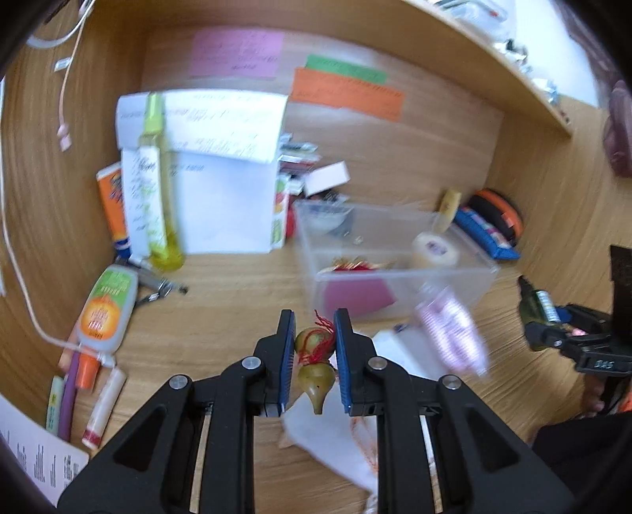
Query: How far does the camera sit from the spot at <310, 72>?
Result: ~13 inches.
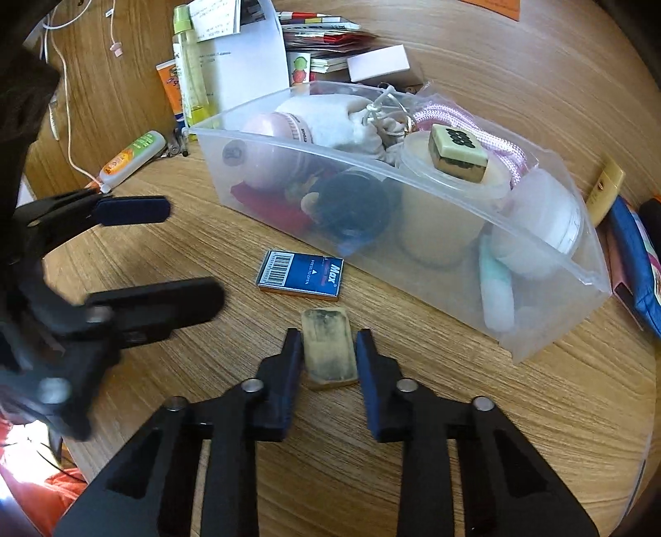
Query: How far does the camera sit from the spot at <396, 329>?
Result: ~5 inches.
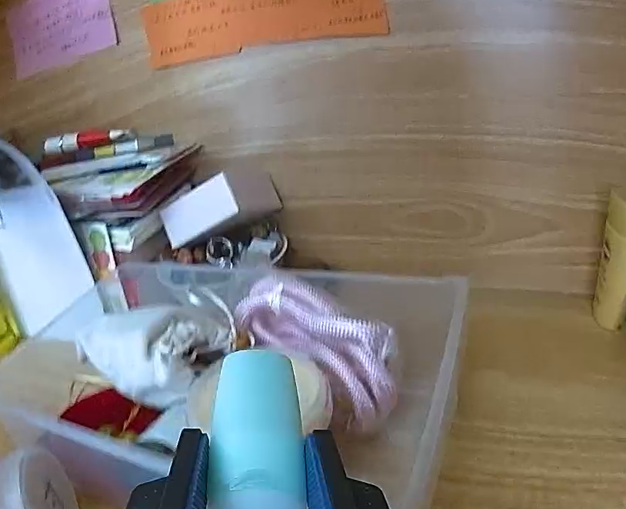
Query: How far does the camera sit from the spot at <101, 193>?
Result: ~13 inches.
